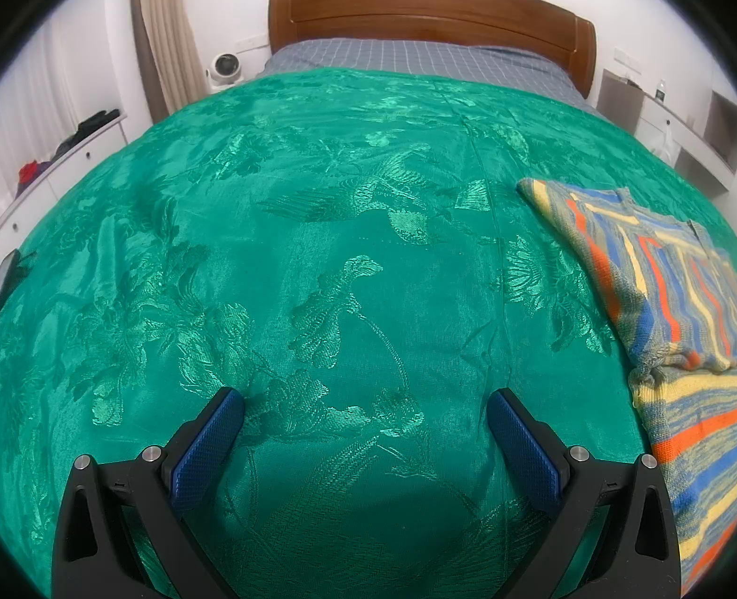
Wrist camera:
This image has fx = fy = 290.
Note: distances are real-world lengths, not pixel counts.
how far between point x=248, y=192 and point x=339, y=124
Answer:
approximately 150 mm
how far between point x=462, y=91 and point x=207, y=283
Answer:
approximately 588 mm
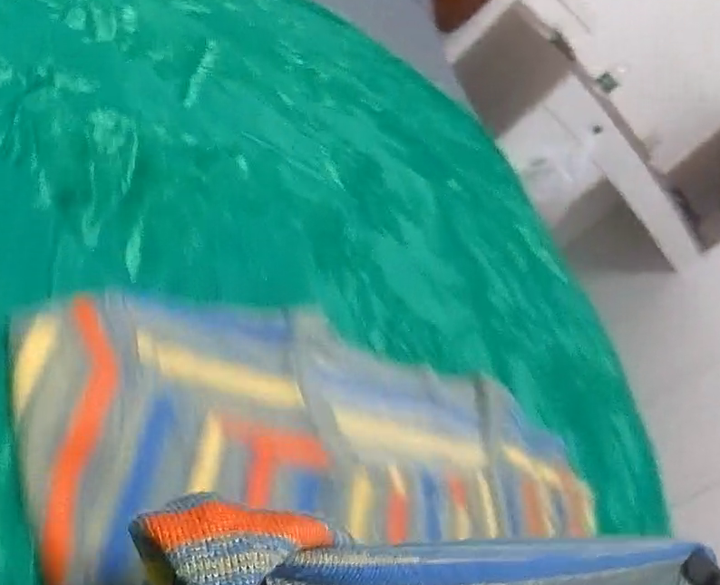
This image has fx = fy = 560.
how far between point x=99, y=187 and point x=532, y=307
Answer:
approximately 441 mm
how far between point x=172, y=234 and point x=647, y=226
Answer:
approximately 2068 mm
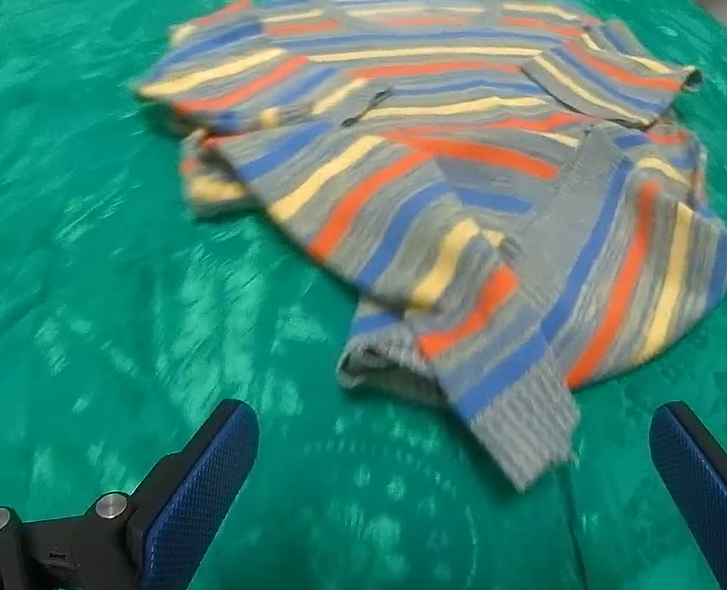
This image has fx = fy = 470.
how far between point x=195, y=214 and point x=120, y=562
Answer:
approximately 193 mm
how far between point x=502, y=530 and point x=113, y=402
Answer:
approximately 170 mm
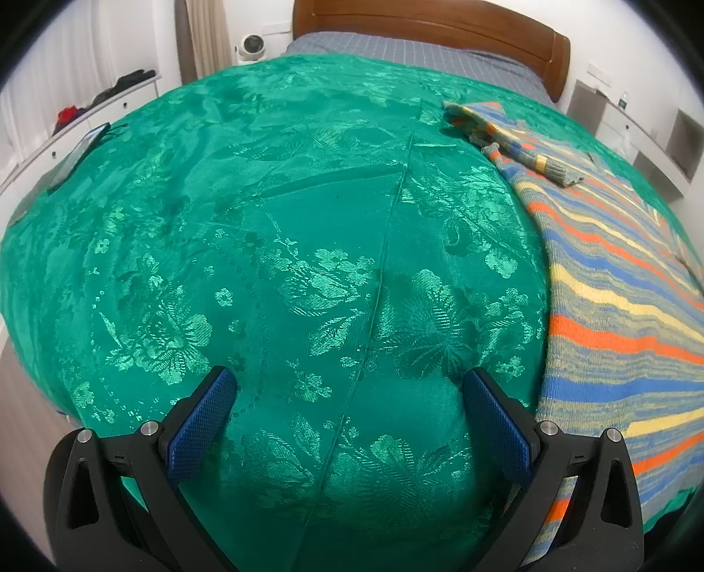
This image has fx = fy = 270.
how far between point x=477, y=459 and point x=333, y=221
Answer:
approximately 116 mm
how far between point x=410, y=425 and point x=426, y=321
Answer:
approximately 38 mm
